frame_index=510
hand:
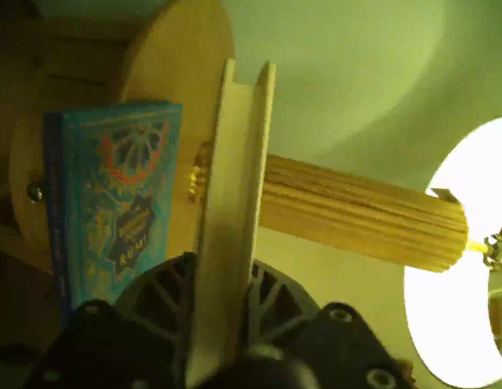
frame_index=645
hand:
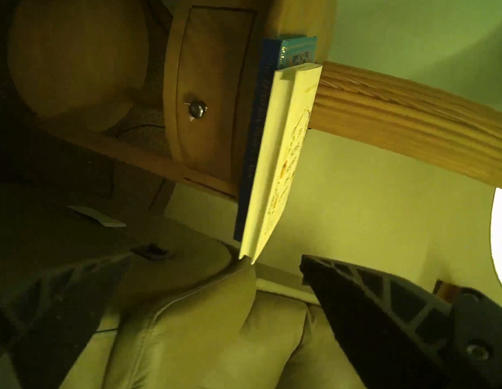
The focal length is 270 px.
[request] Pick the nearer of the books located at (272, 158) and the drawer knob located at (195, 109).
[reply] The books.
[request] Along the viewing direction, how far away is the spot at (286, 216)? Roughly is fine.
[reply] ~1.27 meters.
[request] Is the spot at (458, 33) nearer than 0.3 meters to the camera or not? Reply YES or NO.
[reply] NO.
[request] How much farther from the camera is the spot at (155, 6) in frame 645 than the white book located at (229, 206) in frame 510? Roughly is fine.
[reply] 0.70 meters.
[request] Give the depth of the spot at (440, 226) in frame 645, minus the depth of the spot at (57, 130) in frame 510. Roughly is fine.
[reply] 1.03 meters.
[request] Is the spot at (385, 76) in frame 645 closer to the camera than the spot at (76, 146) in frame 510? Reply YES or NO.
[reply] NO.
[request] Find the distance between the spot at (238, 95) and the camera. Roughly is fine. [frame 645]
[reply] ~0.27 meters.
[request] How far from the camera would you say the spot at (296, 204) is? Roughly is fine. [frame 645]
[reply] ~1.27 meters.
